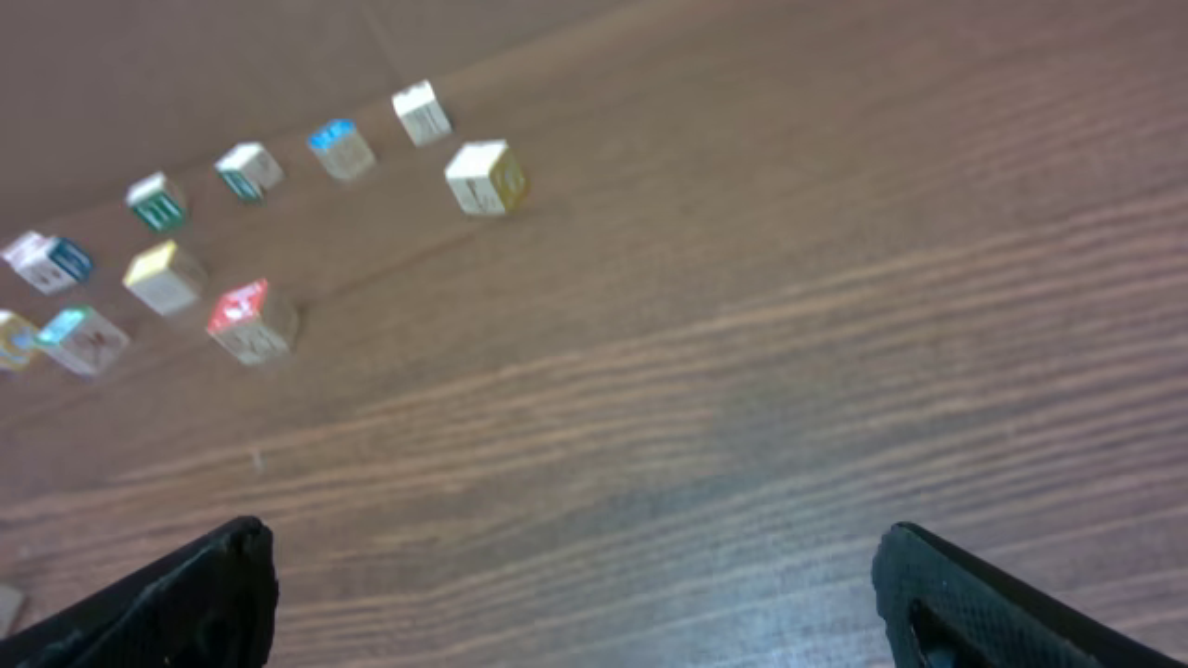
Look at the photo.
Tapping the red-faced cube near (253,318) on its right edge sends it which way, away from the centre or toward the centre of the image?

away from the centre

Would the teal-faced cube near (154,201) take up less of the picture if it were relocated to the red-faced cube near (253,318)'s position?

no

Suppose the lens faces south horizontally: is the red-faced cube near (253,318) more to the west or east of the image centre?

east

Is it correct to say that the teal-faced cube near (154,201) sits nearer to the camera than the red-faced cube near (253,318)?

no

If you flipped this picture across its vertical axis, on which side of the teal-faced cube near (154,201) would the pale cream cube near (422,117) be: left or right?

left

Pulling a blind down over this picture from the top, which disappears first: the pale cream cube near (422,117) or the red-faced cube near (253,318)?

the pale cream cube

